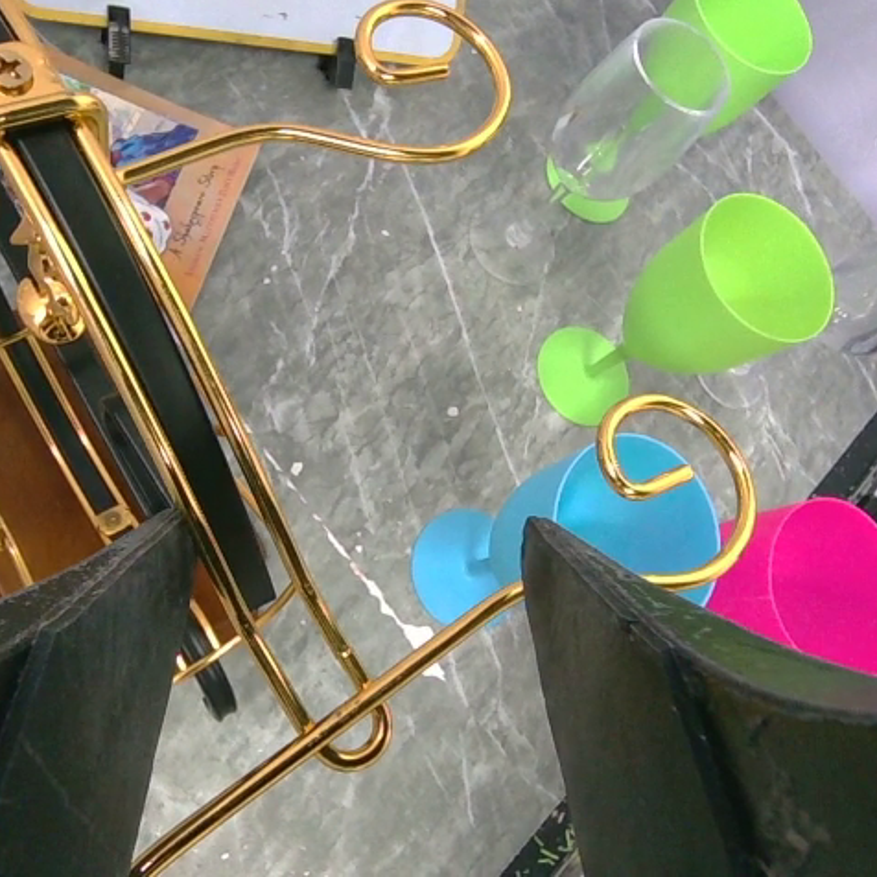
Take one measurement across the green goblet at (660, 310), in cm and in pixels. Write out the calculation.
Physical size ≈ 18.1 cm
Endpoints: (538, 359), (820, 247)
Apparent size = √((820 - 538)² + (359 - 247)²) = 303 px
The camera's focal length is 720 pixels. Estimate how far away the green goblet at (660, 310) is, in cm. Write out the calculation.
Distance from the camera = focal length · physical size / apparent size = 720 · 18.1 / 303 = 43.0 cm
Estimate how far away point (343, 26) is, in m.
0.484
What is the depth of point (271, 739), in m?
0.386
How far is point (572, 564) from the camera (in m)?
0.117
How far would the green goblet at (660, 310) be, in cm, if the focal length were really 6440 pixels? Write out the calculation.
Distance from the camera = focal length · physical size / apparent size = 6440 · 18.1 / 303 = 384.7 cm
